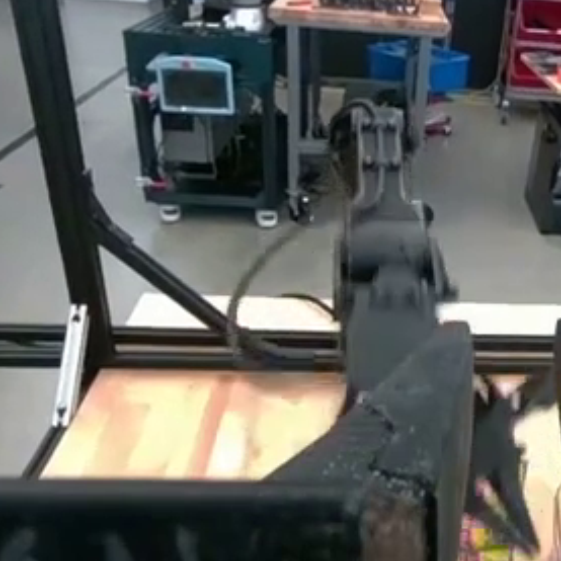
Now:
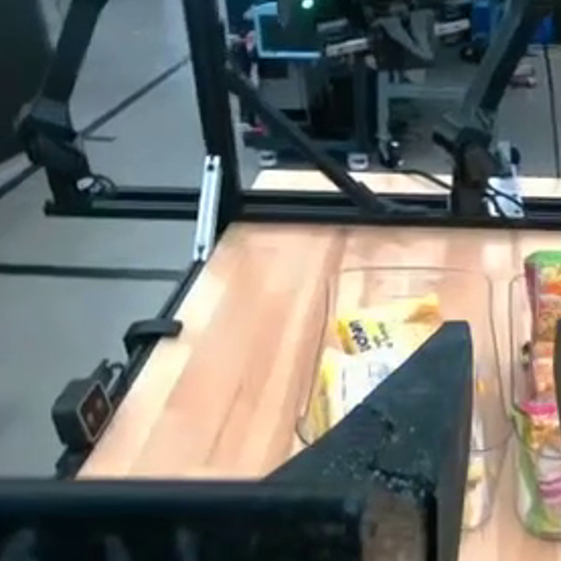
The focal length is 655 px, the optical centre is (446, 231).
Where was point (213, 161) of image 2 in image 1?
[79, 310]
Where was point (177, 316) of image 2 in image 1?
hidden
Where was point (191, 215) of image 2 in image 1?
[55, 365]
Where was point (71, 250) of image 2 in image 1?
out of view
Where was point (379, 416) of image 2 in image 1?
on the gripper
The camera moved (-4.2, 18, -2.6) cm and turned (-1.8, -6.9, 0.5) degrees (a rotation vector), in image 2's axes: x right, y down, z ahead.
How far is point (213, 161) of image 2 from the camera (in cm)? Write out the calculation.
Same point in image 1: (79, 310)
Lens distortion: small
With the camera's turn undone = (79, 310) rotated by (1.8, 6.9, -0.5) degrees = (178, 288)
Disparity in y = 288 - 161 = 127 px
Pixels from centre = 288 - 231 = 57 px
Depth = (focal length * move down - pixels from centre * move ahead) / disparity = (655 * 18 - 57 * (-2.6)) / 127 = (11790 - (-148.2)) / 127 = 11938.2 / 127 = 94.0 cm
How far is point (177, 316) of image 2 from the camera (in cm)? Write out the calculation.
Same point in image 1: hidden, so can't triangulate
Depth by eye ≈ 77.7 cm
